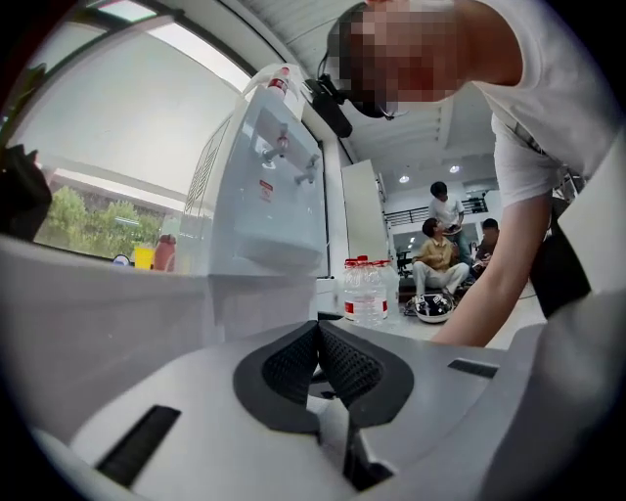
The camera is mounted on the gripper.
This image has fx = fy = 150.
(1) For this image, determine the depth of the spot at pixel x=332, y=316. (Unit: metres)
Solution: 0.735 m.
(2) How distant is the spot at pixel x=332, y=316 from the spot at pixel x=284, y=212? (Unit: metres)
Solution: Close to 0.632 m.
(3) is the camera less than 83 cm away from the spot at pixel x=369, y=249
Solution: Nope.
